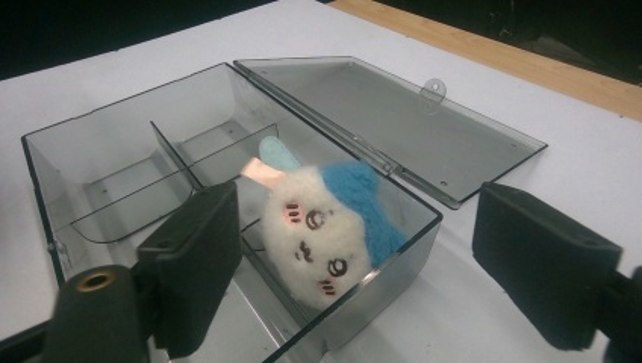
- Given the point at [288, 153] and the point at [67, 150], return the one farther from the camera.
= point at [67, 150]
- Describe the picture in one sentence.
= A gripper's two dark jaws are positioned around an open translucent grey divided box on a white table, with a small white and blue plush toy sitting inside it.
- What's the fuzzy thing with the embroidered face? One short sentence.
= It's a small white and blue plush toy.
- What's the distance to the small plush toy at [329, 230] from the camera position? Use cm. Digits only.
= 12.6
- Along the camera's optical axis, how much farther is the point at [591, 201] than the point at [591, 310]? Use cm. Digits only.
= 12.0
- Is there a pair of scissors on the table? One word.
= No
